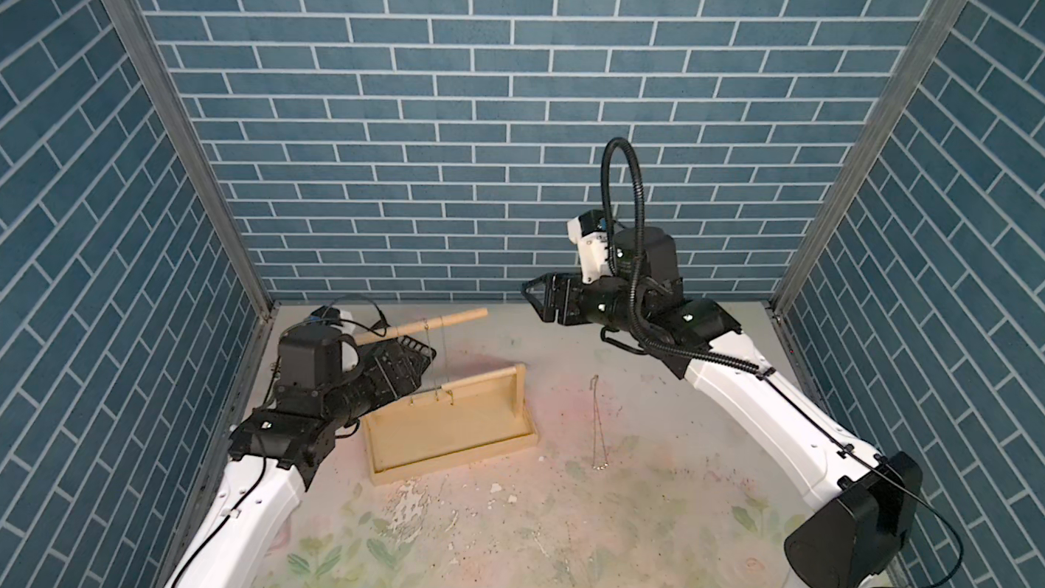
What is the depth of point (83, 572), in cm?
73.3
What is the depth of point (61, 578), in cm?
69.1
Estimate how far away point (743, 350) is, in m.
0.552
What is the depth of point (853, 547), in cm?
44.8
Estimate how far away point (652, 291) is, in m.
0.595
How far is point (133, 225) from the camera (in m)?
0.832
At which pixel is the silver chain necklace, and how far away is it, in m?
(599, 451), 0.999 m
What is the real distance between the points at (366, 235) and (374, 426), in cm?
40.2
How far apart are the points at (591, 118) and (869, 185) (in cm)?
52.3
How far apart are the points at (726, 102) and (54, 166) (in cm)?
98.8
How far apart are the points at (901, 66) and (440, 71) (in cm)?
73.4
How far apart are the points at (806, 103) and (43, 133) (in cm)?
112.0
